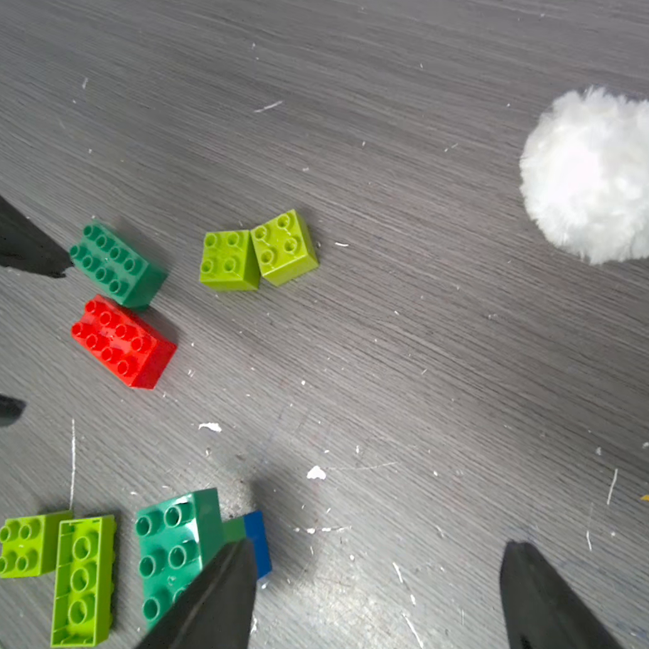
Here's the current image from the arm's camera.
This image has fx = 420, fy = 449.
Moving left or right — which one takes the gripper toward the lime oblong brick located at 284,246?
=> left
In the photo, which way is away from the lime oblong brick located at 284,246 for the gripper, vertically speaking?
=> down
